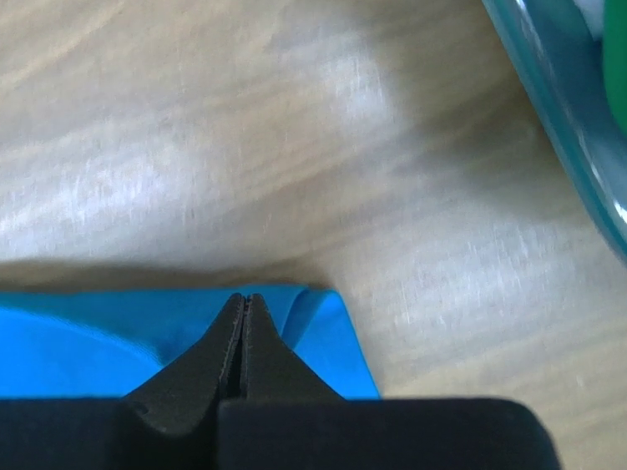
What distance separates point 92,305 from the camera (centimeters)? 20.6 cm.
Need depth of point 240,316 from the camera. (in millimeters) 124 mm.
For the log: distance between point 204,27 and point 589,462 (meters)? 0.228 m.
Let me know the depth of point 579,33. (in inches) 4.5 in.
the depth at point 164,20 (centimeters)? 19.1 cm.
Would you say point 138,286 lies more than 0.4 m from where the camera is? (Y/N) N.
